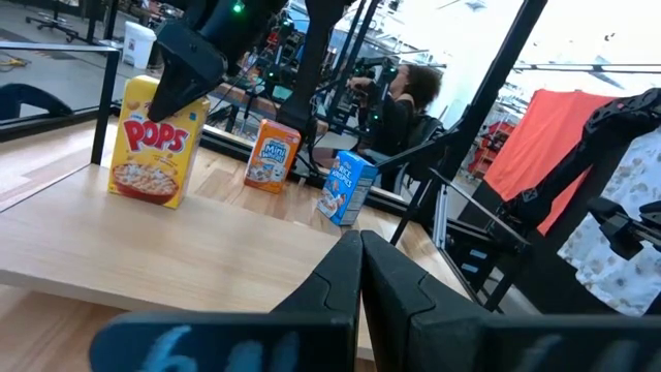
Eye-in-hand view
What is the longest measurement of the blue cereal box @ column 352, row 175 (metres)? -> 0.129
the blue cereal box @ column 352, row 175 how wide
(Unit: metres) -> 0.081
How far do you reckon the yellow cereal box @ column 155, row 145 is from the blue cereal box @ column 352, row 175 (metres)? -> 0.342
